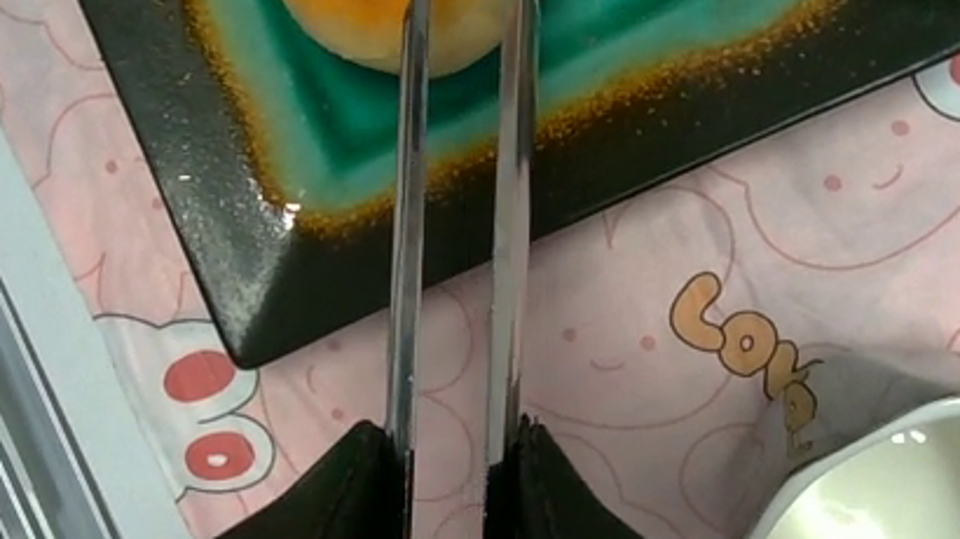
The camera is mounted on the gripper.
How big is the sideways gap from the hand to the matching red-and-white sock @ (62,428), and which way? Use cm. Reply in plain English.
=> I can't find the matching red-and-white sock in this picture.
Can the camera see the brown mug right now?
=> no
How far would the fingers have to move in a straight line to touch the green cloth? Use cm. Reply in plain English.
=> No green cloth in view, so I can't say.
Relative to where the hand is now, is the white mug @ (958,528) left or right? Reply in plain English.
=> Aligning the TCP with the white mug @ (958,528) requires a shift to the right.
